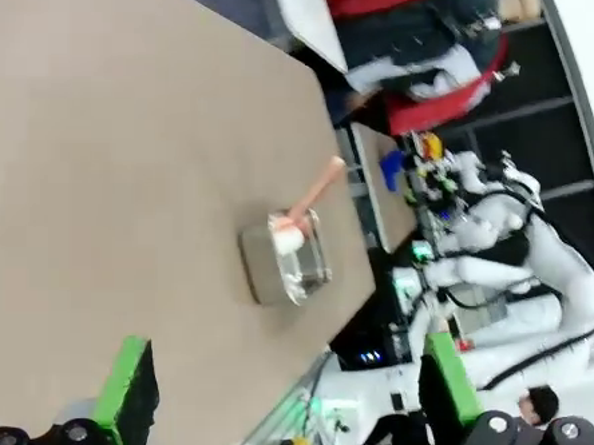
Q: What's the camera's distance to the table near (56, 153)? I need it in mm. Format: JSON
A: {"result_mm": 378}
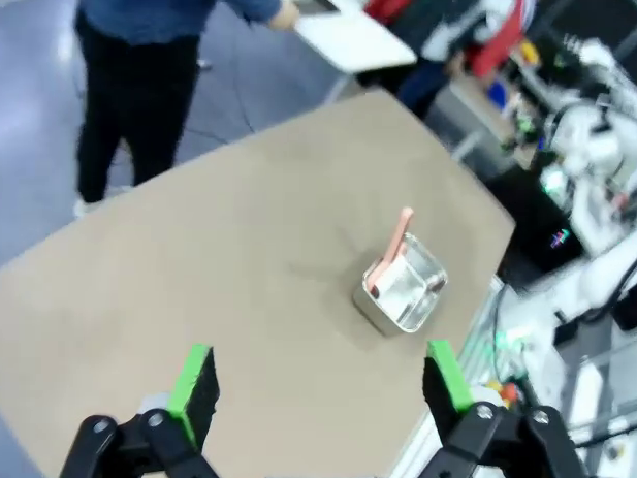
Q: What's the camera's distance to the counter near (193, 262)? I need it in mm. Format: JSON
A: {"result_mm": 536}
